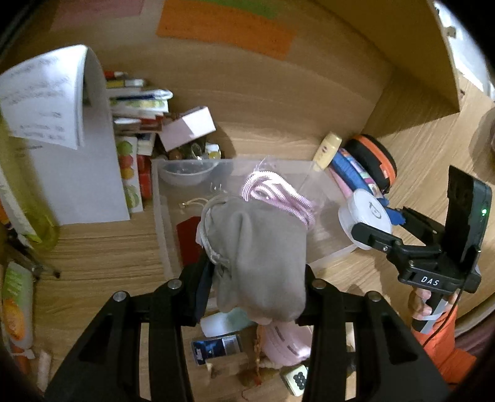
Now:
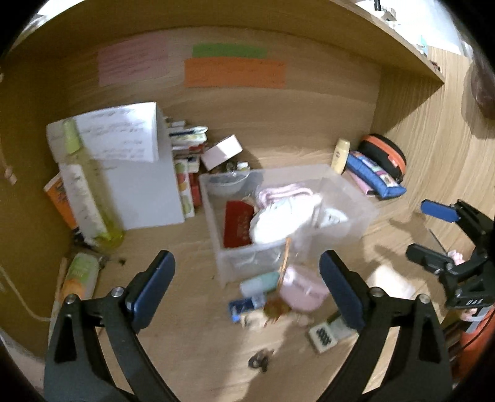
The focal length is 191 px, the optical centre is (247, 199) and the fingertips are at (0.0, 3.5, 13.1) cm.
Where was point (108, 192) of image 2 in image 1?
[36, 178]
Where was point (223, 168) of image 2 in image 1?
[187, 150]
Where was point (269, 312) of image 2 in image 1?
[241, 362]
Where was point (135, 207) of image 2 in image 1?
[69, 196]
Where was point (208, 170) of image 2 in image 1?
[166, 152]
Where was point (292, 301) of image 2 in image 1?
[269, 350]
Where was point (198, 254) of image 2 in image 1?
[147, 270]
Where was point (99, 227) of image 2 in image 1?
[26, 228]
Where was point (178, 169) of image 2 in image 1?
[123, 150]
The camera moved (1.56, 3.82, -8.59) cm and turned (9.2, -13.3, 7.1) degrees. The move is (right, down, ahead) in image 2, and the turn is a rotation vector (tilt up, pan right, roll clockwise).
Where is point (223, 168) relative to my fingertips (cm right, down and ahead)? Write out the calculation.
Same point in image 1: (187, 150)
Lens distortion: too large to triangulate
Estimated depth ~ 34.9 cm
Right of the camera = (x - centre x) * depth / focal length = (223 - 247) * 34.9 / 191 = -4.4 cm
Down from the camera = (y - centre y) * depth / focal length = (168 - 199) * 34.9 / 191 = -5.7 cm
From the fingertips = (right, down, depth) - fingertips = (-4.4, -5.7, 34.9) - (0.0, 3.5, 13.1) = (-4.4, -9.2, 21.8) cm
Would the fingertips close on that exact spot? no
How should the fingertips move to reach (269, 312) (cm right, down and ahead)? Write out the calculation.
Same point in image 1: (241, 362)
Lens distortion: too large to triangulate
Estimated depth ~ 17.5 cm
Right of the camera ~ 2.3 cm
Down from the camera ~ 11.9 cm
From the fingertips = (right, down, depth) - fingertips = (2.3, 11.9, 17.5) - (0.0, 3.5, 13.1) = (2.3, 8.4, 4.4) cm
Would the fingertips close on that exact spot? no
